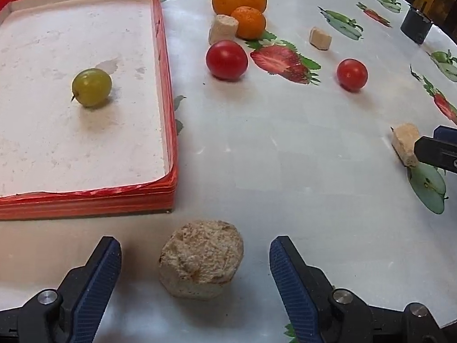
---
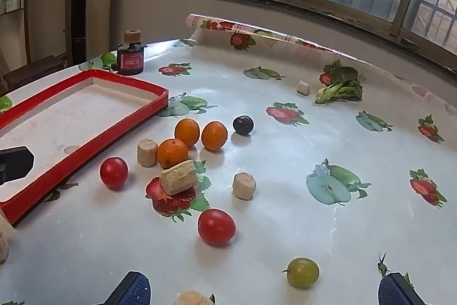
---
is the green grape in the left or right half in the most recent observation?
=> Right
